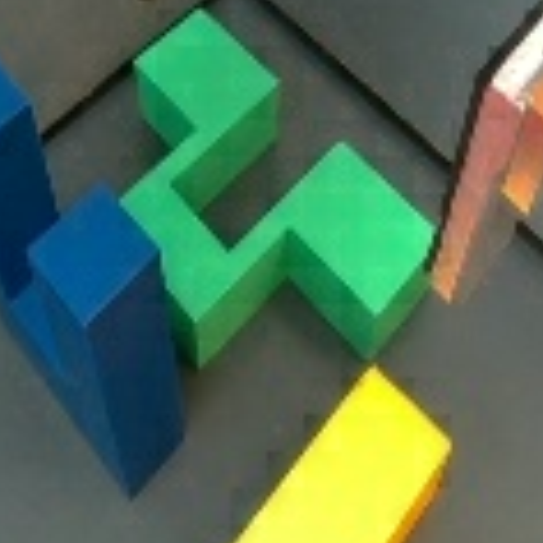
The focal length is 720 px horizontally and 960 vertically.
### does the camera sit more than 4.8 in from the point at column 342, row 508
yes

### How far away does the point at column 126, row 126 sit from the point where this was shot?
15.0 in

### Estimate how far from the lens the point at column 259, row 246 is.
12.3 in

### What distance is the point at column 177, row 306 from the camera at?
11.8 in

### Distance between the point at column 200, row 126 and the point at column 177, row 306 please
3.0 in

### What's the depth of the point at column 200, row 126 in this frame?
13.5 in

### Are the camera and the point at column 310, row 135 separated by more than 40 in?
no

